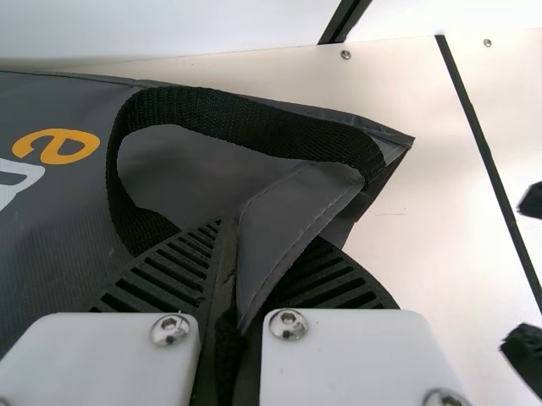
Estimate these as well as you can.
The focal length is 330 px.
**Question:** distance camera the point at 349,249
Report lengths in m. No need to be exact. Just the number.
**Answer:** 0.38

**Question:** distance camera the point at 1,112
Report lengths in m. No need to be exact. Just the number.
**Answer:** 0.29

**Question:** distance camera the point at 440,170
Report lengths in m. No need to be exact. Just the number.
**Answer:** 0.43

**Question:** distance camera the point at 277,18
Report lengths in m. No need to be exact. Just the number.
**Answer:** 0.36

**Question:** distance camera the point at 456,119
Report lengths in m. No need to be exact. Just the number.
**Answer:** 0.46

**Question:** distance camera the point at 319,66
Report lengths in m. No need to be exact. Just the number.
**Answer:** 0.42

